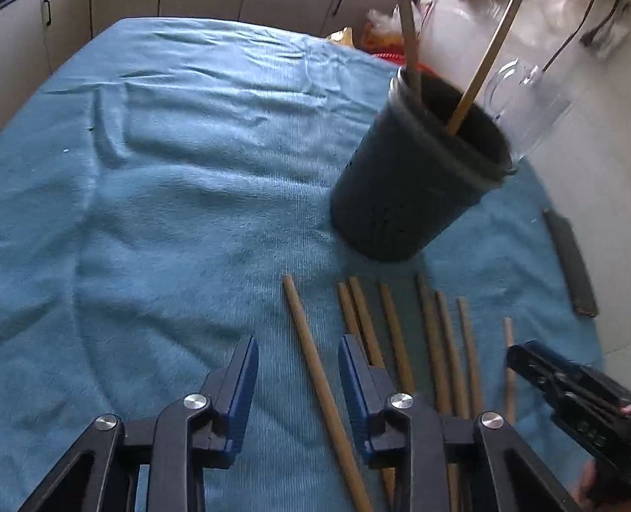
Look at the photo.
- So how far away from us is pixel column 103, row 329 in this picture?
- 12cm
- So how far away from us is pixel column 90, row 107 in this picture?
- 18cm
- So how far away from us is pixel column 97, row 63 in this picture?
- 21cm
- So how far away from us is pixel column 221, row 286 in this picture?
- 15cm
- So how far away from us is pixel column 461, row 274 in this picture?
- 22cm
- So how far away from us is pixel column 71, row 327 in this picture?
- 11cm
